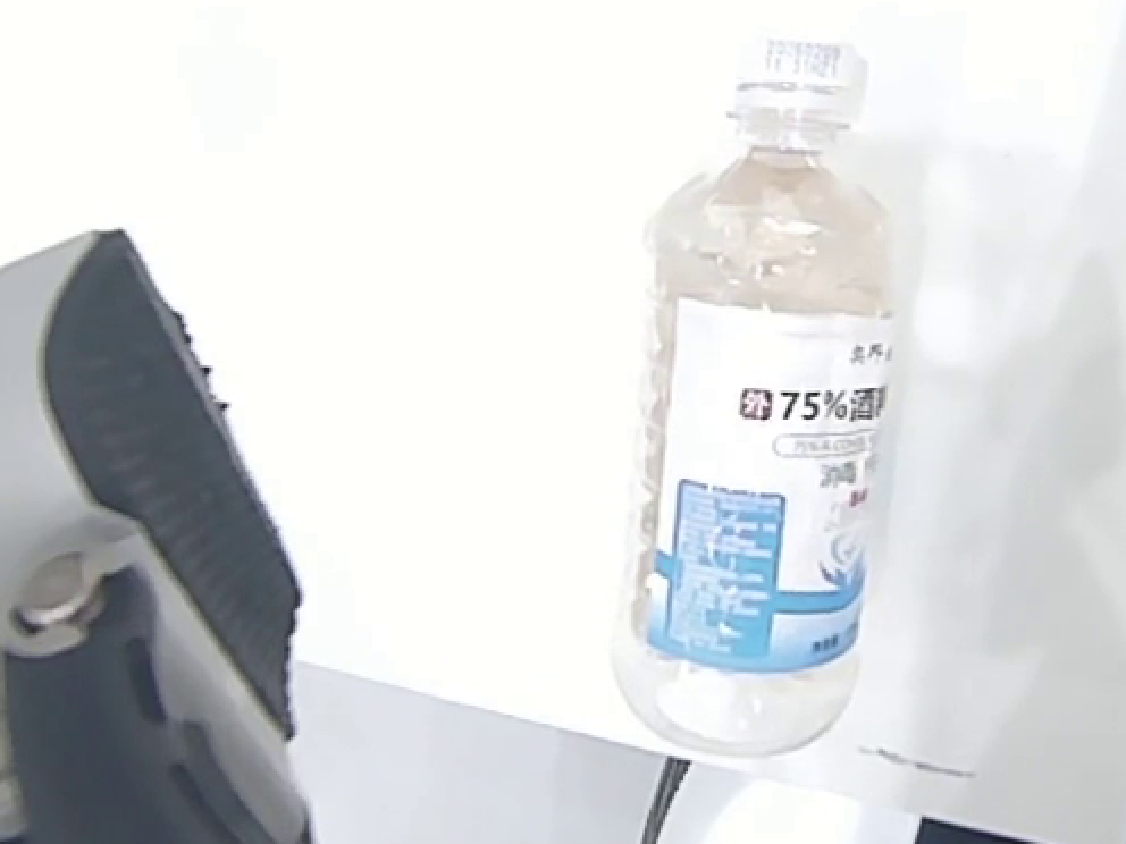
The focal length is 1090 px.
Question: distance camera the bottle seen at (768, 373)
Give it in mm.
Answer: Looking through the camera, the bottle seen at (768, 373) is about 254 millimeters away.

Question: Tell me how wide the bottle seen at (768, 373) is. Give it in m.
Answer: To fit around the bottle seen at (768, 373), the fingers should spread 0.057 meters.

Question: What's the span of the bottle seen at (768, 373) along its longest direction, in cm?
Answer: At its longest, the bottle seen at (768, 373) measures roughly 17.8 centimeters.

